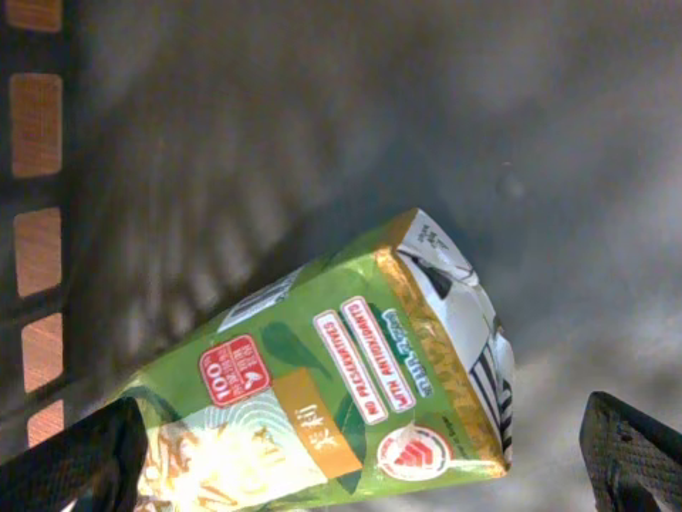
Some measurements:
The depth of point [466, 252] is 4.8 inches.
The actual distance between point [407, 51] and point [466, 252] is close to 2.1 inches.
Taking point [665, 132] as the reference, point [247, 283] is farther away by 2.1 inches.
